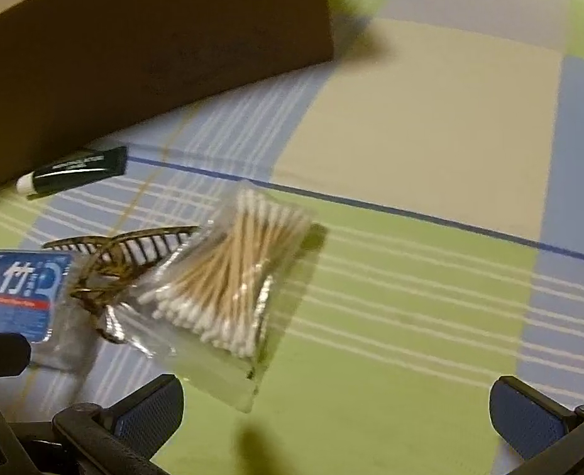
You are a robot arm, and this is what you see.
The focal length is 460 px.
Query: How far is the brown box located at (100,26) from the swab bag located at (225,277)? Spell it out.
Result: seventeen centimetres
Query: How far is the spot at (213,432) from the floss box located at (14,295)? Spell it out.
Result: twelve centimetres
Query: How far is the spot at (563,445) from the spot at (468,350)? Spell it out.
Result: twelve centimetres
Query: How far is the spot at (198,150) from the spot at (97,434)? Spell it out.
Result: twenty-two centimetres
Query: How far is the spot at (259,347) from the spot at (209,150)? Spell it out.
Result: thirteen centimetres
